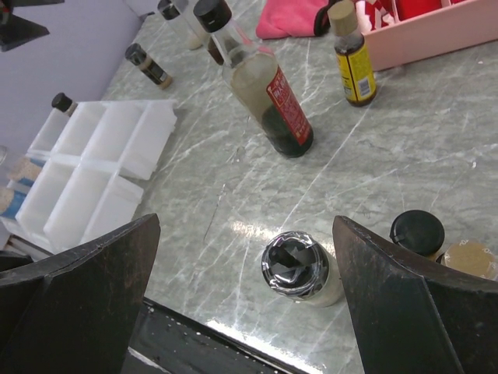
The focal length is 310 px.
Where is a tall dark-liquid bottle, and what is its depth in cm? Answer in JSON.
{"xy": [253, 75], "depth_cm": 33.2}
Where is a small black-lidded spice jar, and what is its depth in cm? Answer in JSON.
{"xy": [135, 54], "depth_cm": 63.0}
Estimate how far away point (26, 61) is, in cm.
71.7
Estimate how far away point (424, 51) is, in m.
0.42
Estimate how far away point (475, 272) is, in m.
0.19
